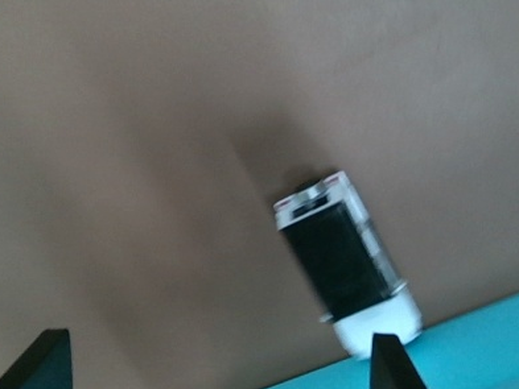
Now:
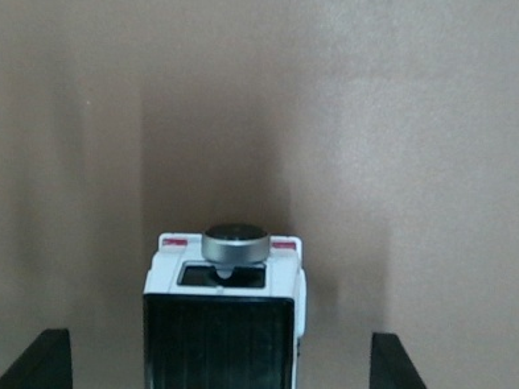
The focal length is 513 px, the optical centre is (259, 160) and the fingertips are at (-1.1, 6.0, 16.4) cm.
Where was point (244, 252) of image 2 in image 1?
[314, 192]
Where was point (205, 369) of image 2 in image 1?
[321, 249]
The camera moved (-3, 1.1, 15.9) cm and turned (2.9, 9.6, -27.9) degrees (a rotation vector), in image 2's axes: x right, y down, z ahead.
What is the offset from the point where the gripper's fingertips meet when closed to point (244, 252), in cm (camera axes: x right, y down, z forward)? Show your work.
Match in image 1: (314, 192)
Lens distortion: small
Corrected for the turn = (314, 192) rotated by (-2.9, -9.6, 27.9) degrees = (203, 219)
Shift in x = 203 − 244 = -41 px
Pixels from centre = 203 − 259 = -56 px
Depth = (focal length × move right − pixels from centre × move ahead) / shift = (513 × (-3) − (-56) × 15.9) / (-41) = (-1539 − (-890.4)) / (-41) = -648.6 / (-41) = 15.8 cm
Right of the camera = (x − centre x) × depth / focal length = (244 − 259) × 15.8 / 513 = -0.5 cm
Down from the camera = (y − centre y) × depth / focal length = (252 − 160) × 15.8 / 513 = 2.8 cm
From the fingertips = (right, down, depth) − fingertips = (-0.5, 2.8, 15.8) − (-1.1, 6.0, 16.4) = (0.6, -3.2, -0.6) cm
Would closing now pinch that exact spot? no
